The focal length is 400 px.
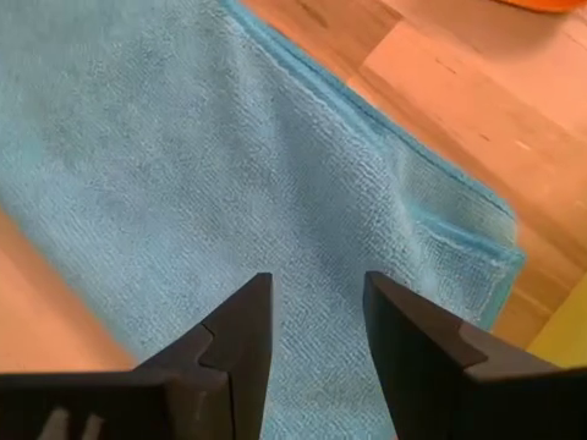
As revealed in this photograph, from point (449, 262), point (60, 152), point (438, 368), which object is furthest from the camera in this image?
point (60, 152)

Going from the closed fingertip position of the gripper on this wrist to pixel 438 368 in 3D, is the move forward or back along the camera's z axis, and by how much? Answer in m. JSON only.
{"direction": "back", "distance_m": 0.044}

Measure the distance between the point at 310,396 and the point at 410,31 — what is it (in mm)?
167

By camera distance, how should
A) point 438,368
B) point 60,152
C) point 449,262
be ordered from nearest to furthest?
point 438,368, point 449,262, point 60,152

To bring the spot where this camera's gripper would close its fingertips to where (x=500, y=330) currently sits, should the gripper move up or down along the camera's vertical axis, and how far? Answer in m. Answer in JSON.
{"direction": "down", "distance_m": 0.026}

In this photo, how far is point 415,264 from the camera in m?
0.162

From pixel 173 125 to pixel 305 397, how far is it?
0.134 metres

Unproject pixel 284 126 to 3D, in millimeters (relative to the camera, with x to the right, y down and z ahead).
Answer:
(-4, -42, 180)

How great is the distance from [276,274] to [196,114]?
8.4 cm

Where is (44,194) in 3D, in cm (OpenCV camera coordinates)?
(-11.8, -1.2, 18.5)

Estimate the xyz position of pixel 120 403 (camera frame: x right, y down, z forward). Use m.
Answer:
(-0.016, 0.017, 0.035)

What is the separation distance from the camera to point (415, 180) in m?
0.172

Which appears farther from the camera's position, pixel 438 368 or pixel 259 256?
pixel 259 256

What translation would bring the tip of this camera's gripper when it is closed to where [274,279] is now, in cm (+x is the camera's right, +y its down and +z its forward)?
(-1.6, 0.7, 6.1)

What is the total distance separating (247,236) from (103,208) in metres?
0.070

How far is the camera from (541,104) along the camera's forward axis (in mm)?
172

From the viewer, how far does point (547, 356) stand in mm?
148

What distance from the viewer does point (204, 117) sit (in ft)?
0.603

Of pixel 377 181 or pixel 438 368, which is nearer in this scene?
pixel 438 368

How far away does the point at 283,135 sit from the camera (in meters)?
0.179

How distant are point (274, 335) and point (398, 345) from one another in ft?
0.300

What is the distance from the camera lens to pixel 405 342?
0.078 meters

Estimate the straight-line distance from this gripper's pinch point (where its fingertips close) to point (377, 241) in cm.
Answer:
6.2

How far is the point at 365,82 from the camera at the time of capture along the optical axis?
180mm

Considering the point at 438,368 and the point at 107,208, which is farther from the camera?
the point at 107,208

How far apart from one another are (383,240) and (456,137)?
0.056 m

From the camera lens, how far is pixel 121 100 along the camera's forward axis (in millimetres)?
189
